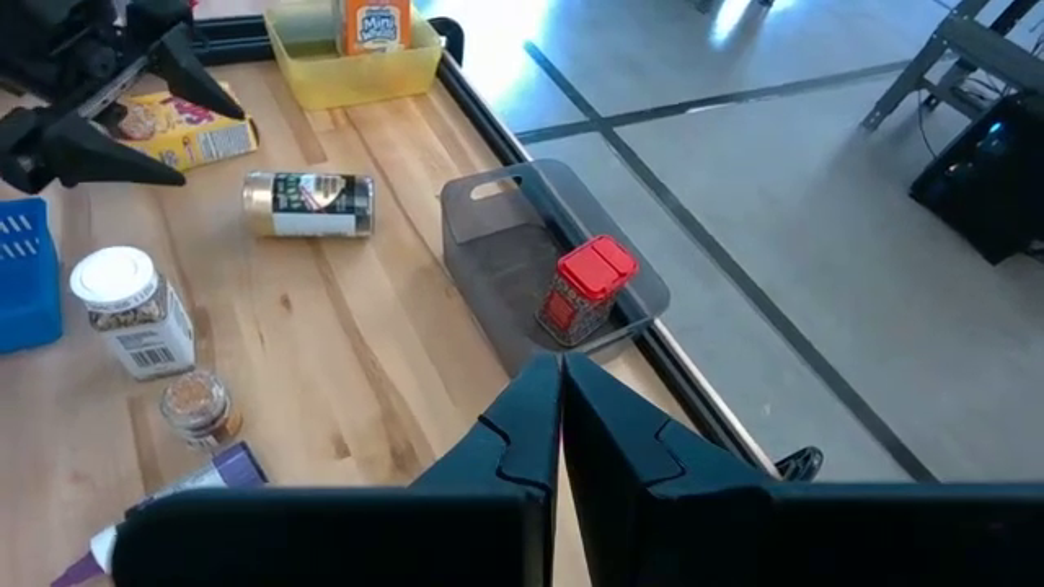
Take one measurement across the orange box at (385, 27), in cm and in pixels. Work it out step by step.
Physical size: about 7.6 cm
Edge pixels: (343, 27), (410, 27)
Apparent size = 410 - 343 = 67 px
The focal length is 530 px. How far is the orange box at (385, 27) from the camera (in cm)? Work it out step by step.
Distance = focal length * physical size / apparent size = 530 * 7.6 / 67 = 60.1 cm
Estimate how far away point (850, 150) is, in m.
2.496
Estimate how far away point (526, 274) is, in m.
0.537
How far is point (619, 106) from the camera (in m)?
2.348
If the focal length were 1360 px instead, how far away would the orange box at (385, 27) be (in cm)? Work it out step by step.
Distance = focal length * physical size / apparent size = 1360 * 7.6 / 67 = 154.3 cm
